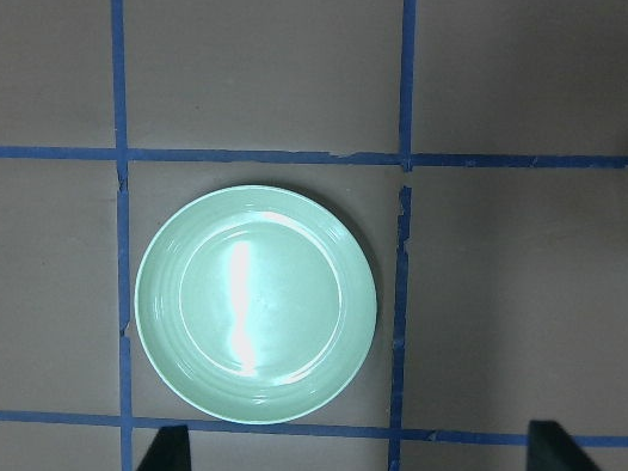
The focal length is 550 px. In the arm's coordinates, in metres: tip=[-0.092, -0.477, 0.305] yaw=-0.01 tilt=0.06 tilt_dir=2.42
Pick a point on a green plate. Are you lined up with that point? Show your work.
Green plate: at (257, 303)
Going straight down, the gripper lands at: (345, 277)
Gap right in the picture: about -0.078 m
Gap up in the picture: about -0.023 m
Picture right, in the arm's axes = (cos(yaw), sin(yaw)) = (cos(-0.01), sin(-0.01)) = (1.000, -0.010)
Picture up, in the arm's axes = (-sin(yaw), cos(yaw)) = (0.010, 1.000)
Move = gap right * picture right + gap up * picture up = -0.078 * (1.000, -0.010) + (-0.023) * (0.010, 1.000) = (-0.078, -0.022) m
Goal = tip + move = (-0.092, -0.477) + (-0.078, -0.022) = (-0.170, -0.499) m
Length of the move = sqrt((-0.078)^2 + (-0.022)^2) = 0.081 m
Lined up (within 0.02 m)? 0.081 >= 0.02, so no
